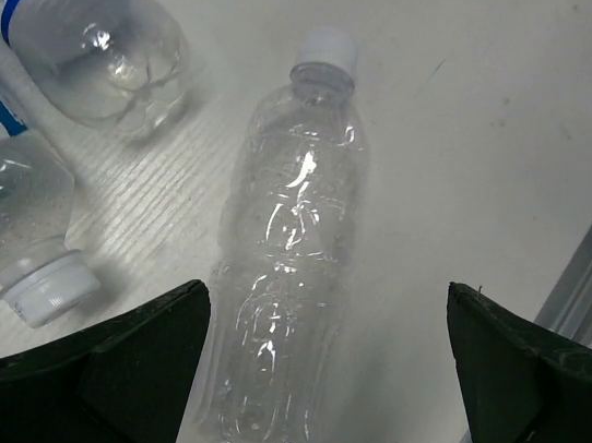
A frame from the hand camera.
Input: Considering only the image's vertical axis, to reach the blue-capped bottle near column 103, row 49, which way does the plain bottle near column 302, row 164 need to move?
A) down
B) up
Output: B
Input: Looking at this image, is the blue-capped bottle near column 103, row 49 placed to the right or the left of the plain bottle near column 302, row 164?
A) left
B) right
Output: A
